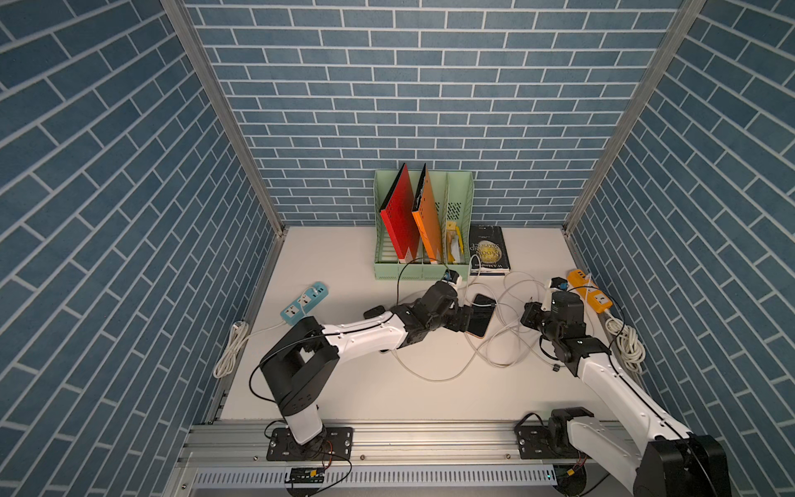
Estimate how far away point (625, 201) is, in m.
0.958
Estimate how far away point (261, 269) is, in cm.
115.2
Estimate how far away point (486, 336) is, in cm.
93.1
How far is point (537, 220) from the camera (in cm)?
126.5
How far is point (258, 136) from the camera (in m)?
0.968
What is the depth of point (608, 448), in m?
0.536
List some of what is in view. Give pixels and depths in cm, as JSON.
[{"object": "teal power strip", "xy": [292, 312], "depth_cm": 95.5}, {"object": "black book with gold moon", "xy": [486, 242], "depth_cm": 115.1}, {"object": "red box folder", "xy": [398, 215], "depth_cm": 86.0}, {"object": "yellow packet in organizer", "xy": [454, 244], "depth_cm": 111.8}, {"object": "orange box folder", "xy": [425, 213], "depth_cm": 89.3}]
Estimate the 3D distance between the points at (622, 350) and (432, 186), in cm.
78.1
